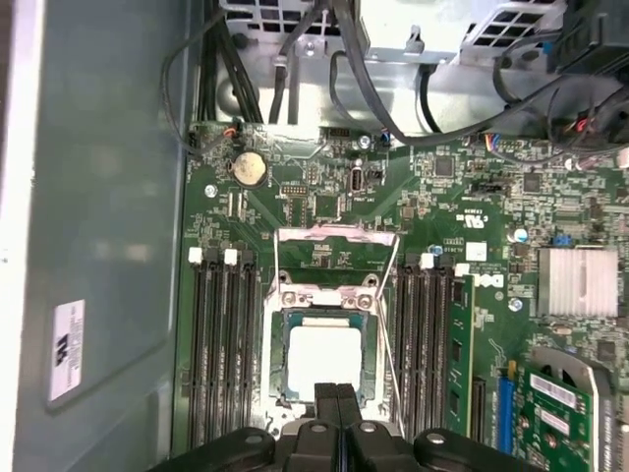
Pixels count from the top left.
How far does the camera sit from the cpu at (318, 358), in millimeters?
232 millimeters
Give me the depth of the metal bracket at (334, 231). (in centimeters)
24.3 centimeters
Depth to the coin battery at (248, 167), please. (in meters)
0.238 meters
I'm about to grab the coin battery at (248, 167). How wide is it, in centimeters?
2.3 centimeters
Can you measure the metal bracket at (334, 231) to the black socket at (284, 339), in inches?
2.9 inches
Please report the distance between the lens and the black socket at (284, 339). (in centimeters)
23.6 centimeters
